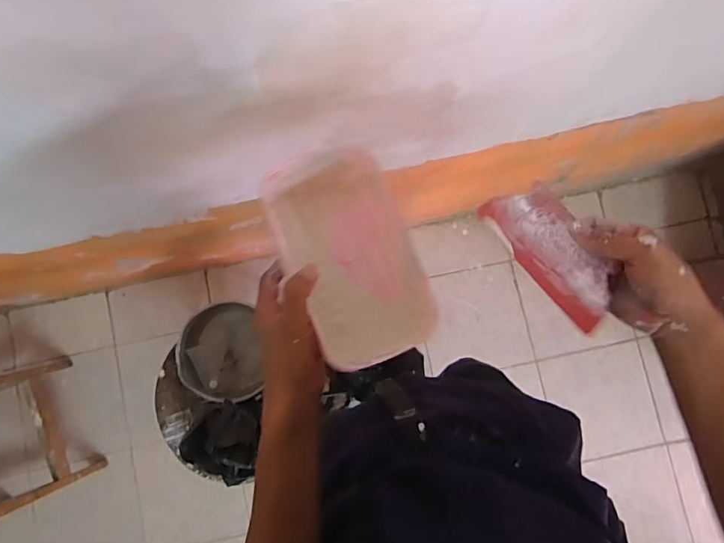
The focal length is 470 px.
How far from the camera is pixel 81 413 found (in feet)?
4.669

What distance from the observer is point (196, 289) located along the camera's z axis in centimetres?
141.4

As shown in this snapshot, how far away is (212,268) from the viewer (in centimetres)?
141.6

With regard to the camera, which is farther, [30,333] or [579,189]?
[30,333]

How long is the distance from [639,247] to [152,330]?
1362mm

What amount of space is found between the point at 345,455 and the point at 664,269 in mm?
339

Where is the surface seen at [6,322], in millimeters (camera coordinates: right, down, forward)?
(-1078, 155, 1435)

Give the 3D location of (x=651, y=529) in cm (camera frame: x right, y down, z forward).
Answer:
(81.1, 72.3, 130.1)

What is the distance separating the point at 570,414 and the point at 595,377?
0.903 meters

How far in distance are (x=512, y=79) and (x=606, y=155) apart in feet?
2.089

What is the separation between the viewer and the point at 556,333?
4.368 feet

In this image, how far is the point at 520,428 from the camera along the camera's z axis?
468mm

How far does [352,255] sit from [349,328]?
0.073 meters

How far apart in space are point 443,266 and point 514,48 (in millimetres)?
870

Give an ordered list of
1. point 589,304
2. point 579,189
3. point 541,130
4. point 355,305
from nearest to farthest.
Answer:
point 589,304 → point 355,305 → point 541,130 → point 579,189

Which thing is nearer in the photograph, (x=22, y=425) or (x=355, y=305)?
(x=355, y=305)

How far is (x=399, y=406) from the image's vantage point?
0.497m

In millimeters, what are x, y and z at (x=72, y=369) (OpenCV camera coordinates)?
(-858, 292, 1403)

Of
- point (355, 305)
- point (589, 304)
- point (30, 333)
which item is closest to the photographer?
point (589, 304)

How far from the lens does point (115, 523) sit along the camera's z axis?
1.490m

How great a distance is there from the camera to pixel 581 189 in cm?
131.4

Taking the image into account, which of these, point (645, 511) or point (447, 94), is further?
point (645, 511)

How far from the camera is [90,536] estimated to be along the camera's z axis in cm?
147.0
